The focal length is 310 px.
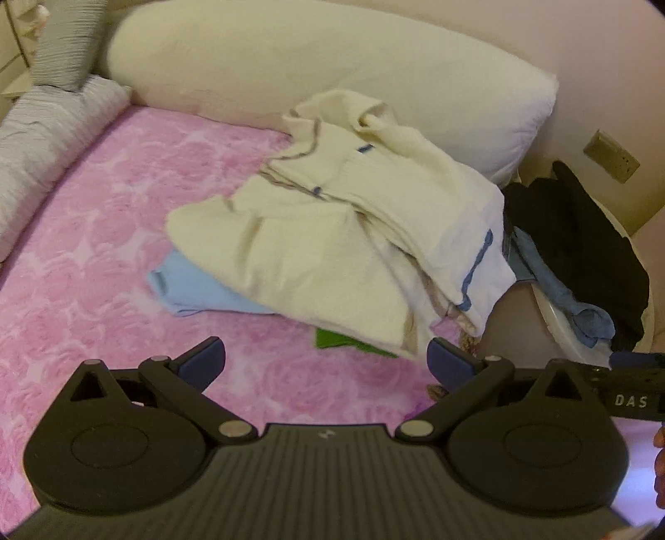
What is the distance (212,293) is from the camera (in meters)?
0.41

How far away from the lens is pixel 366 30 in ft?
1.43

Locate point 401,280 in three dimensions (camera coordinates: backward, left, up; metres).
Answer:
(-0.397, -0.094, -0.018)

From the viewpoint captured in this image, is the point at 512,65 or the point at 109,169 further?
the point at 109,169

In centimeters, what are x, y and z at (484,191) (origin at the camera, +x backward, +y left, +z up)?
(-41.9, -23.7, 11.3)

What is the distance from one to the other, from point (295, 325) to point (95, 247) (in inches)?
16.54

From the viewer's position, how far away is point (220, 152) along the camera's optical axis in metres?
0.59

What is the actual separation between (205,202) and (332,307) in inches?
11.06

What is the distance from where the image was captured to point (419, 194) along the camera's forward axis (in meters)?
0.40

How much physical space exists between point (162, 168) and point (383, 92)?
1.525ft

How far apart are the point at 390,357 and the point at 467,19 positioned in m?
0.67

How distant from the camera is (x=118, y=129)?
0.62 m

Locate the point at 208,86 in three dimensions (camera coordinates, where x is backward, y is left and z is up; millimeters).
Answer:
(-568, 268, 398)

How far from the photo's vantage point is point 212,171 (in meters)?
0.56

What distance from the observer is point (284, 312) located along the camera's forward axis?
0.39 meters

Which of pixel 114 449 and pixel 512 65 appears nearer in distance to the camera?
pixel 114 449

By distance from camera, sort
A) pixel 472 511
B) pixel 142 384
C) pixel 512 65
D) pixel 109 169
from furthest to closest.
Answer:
1. pixel 109 169
2. pixel 512 65
3. pixel 142 384
4. pixel 472 511

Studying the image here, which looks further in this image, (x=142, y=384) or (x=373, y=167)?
(x=373, y=167)

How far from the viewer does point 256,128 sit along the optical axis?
621 mm

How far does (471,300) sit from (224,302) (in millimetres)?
346

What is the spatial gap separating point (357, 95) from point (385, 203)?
228mm

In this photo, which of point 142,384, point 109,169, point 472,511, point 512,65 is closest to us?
point 472,511

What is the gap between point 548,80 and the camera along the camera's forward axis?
40.0cm
